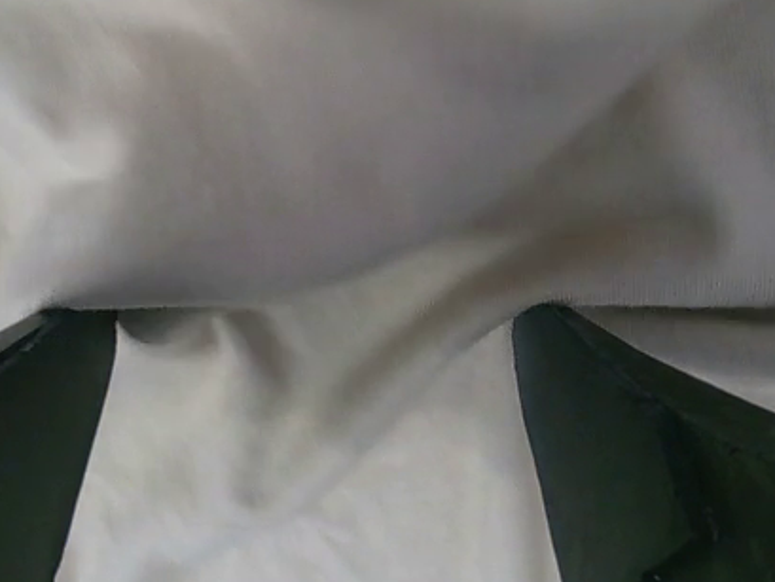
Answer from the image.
### By how much should the gripper move forward to bring its tips level with the cloth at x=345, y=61? Use a full sentence.
Along the tool axis, the cloth sits beyond the tool tip by 0.9 in.

